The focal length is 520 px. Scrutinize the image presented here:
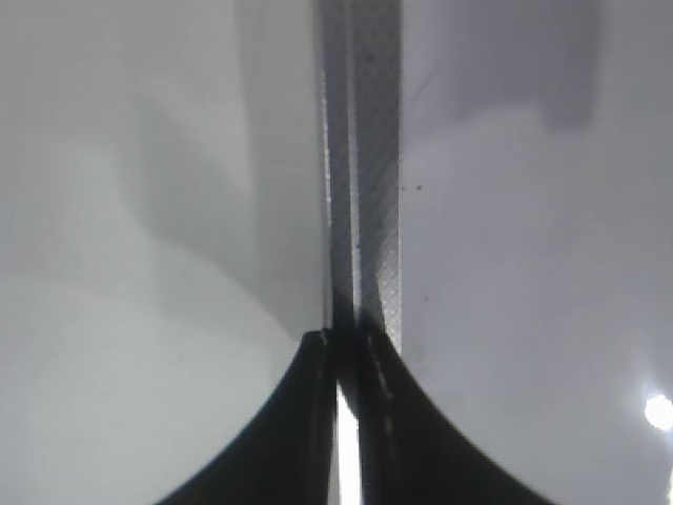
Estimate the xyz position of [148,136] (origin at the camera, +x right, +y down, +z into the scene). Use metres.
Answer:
(-0.038, -0.020, 0.105)

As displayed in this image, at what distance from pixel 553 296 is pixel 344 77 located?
0.230ft

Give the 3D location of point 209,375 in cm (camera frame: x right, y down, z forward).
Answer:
(-3.0, 3.3, 12.3)

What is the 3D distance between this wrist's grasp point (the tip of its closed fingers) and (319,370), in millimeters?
26

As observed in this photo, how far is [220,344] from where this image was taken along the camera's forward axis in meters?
0.12

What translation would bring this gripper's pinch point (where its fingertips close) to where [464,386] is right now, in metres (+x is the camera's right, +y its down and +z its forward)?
(0.029, 0.002, 0.008)

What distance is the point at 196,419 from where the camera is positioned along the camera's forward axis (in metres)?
0.13

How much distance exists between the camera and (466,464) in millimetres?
70

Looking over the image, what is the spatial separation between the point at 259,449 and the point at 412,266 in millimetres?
59

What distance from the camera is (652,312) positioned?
12.6cm

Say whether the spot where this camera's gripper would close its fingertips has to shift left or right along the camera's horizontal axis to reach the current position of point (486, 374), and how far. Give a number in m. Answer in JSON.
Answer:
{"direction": "right", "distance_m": 0.034}

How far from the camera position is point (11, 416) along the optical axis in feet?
0.40

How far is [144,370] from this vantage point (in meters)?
0.12

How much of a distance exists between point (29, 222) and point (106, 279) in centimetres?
1.9

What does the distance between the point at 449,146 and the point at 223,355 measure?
0.07 meters

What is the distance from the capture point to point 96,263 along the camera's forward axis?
11.2cm

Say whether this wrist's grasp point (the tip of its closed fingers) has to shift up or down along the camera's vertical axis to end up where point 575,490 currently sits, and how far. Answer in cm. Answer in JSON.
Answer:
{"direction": "down", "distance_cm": 3.2}

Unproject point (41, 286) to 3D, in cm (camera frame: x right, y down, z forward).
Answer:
(-6.4, 1.1, 11.3)

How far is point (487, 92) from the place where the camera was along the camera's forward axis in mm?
106

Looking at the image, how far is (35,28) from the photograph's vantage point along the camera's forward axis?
97mm

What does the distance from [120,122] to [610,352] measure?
0.409ft

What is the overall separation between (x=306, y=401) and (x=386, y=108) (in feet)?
0.20
